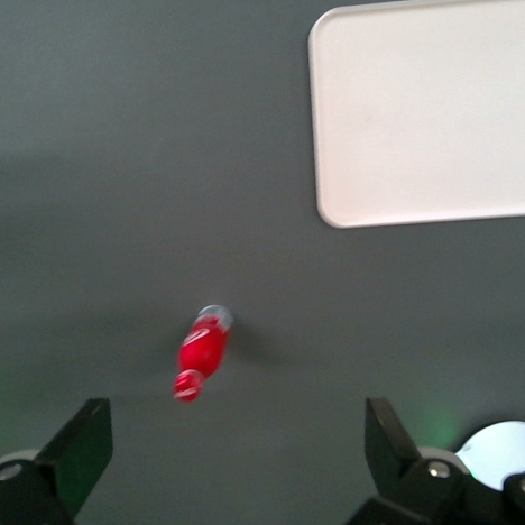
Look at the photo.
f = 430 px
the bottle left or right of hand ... left
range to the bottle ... 52 cm
